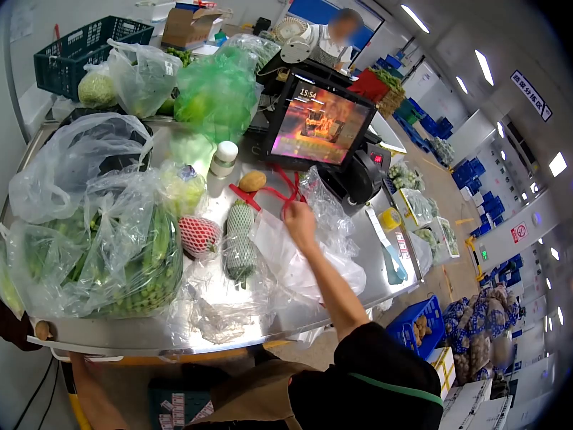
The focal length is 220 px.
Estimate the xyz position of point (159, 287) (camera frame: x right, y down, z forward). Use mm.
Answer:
(-247, 144, 365)

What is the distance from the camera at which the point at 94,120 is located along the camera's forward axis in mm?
342

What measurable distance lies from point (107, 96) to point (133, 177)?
0.475 meters

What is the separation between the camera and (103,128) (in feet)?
1.471

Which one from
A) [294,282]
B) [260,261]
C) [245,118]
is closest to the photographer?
[260,261]

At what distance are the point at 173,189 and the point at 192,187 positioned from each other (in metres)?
0.050

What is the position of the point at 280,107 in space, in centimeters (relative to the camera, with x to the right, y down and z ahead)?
(-1.3, -33.8, 63.8)

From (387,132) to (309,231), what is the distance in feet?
5.494

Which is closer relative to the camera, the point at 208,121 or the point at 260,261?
the point at 260,261

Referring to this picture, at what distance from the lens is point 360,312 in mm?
395

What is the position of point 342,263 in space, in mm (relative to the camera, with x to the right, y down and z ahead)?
(182, 155, 691)

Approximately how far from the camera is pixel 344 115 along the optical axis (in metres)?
0.745

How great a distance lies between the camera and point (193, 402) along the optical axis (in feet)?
2.891

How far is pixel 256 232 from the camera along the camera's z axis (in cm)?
58.1

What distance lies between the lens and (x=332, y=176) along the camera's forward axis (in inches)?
40.27

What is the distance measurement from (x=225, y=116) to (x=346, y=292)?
2.059ft

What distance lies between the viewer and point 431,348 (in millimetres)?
1485

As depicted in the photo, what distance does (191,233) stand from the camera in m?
0.484

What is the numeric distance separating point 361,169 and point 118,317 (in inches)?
39.84

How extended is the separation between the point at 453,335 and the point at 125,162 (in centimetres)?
306.4

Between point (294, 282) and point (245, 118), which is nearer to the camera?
point (294, 282)

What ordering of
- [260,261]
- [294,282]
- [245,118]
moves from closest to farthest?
[260,261], [294,282], [245,118]
